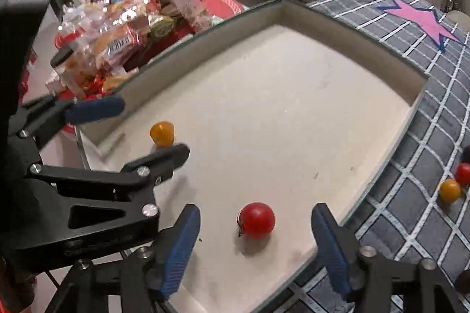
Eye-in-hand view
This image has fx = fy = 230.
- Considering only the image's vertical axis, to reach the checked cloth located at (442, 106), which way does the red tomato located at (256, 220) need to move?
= up
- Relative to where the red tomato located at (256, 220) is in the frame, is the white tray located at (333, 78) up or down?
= up
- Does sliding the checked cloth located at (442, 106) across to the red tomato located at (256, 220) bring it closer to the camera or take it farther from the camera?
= closer
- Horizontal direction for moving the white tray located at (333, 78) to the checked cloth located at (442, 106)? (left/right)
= right
